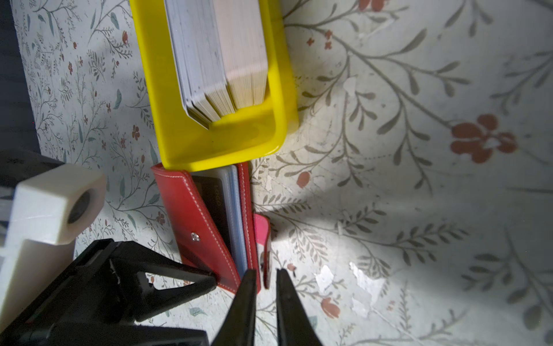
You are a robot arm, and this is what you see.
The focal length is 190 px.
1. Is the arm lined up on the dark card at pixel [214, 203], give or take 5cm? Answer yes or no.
Yes
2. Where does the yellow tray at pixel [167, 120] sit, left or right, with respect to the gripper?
Left
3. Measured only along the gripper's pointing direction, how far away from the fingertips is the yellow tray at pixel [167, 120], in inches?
2.8in
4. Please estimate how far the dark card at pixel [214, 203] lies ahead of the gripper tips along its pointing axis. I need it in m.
0.059m
